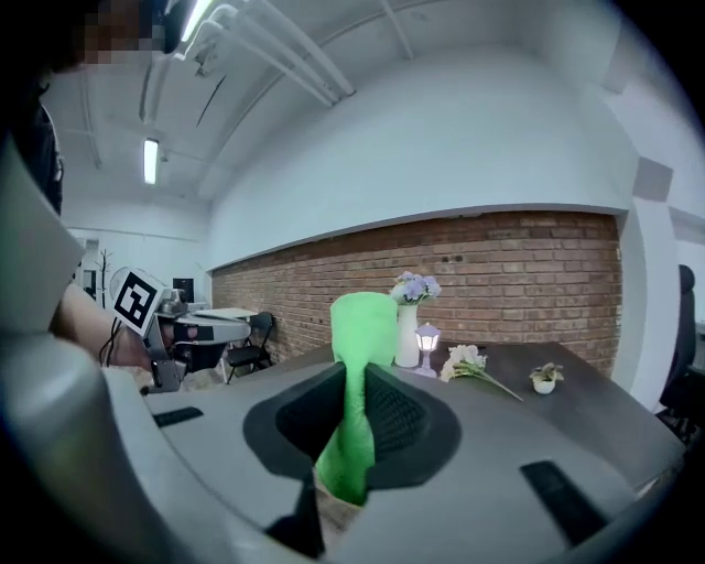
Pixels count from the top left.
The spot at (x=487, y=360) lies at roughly 51.8 cm from the camera.
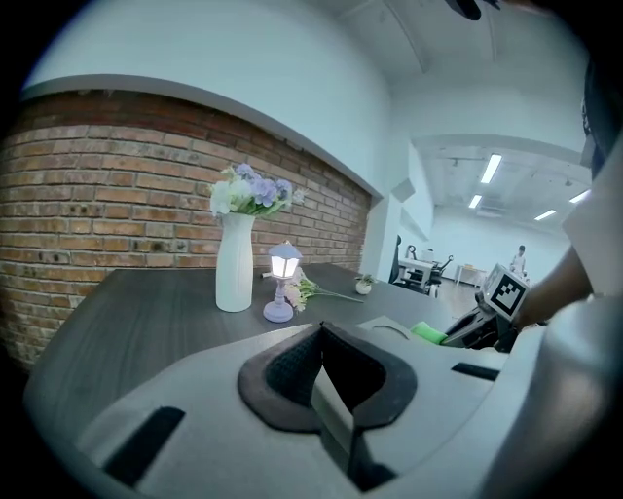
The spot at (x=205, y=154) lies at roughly 45.0 cm from the camera.
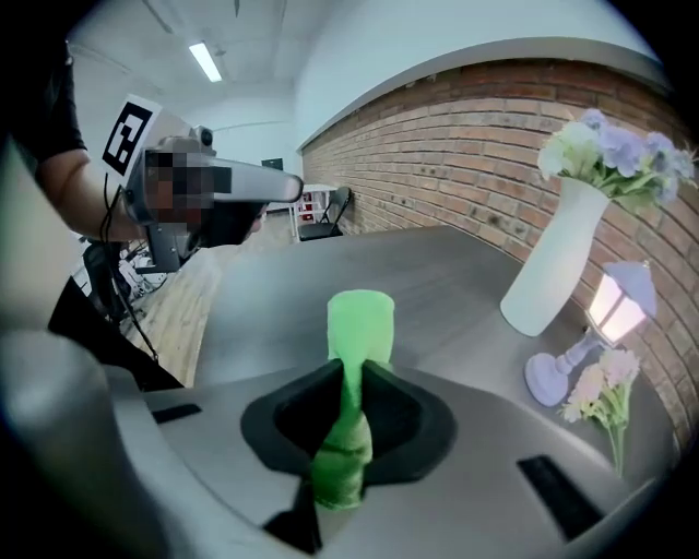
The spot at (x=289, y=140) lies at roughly 270.5 cm from the camera.
